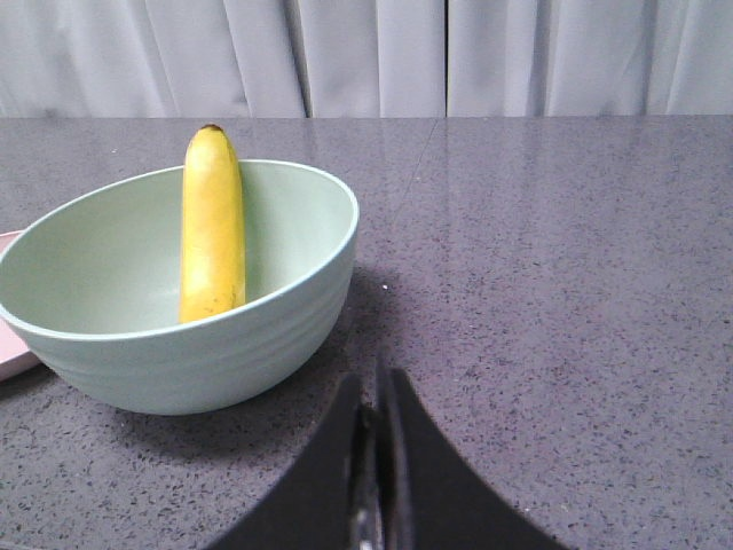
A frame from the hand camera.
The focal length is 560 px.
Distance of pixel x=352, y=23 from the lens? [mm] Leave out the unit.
720

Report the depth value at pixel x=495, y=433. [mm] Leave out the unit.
295

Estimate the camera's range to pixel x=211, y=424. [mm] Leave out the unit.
318

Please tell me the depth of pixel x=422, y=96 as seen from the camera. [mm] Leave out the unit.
749

